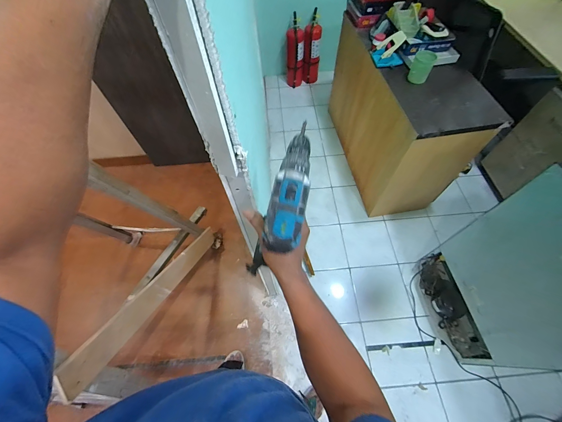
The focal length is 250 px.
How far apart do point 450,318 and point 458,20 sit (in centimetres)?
150.4

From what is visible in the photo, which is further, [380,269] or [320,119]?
[320,119]

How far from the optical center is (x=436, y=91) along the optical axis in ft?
3.877

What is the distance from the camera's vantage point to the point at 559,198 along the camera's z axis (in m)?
0.729

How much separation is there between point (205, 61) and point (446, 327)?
5.255 ft

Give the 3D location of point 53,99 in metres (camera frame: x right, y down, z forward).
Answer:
(-0.167, -0.082, 0.183)

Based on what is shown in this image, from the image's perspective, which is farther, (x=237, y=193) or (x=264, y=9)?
(x=264, y=9)

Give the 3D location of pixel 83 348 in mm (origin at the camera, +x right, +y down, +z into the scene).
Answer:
(-526, 366, 662)

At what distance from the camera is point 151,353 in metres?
1.313

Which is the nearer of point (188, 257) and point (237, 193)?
point (237, 193)

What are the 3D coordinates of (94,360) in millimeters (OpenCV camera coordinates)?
(-518, 416, 691)

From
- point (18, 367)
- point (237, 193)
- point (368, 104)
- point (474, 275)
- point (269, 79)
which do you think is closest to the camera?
point (18, 367)

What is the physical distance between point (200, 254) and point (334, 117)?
1515 millimetres

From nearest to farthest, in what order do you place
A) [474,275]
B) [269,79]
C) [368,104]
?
1. [474,275]
2. [368,104]
3. [269,79]

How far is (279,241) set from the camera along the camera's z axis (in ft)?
1.066

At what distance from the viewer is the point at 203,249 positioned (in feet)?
4.492

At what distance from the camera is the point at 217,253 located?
5.230 feet

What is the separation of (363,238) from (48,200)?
1.614 metres

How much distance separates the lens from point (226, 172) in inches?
16.94

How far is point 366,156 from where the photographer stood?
1594mm

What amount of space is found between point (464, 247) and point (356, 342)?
73.4 cm

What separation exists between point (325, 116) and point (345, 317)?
1.640 m

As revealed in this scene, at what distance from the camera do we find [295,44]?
2113 millimetres
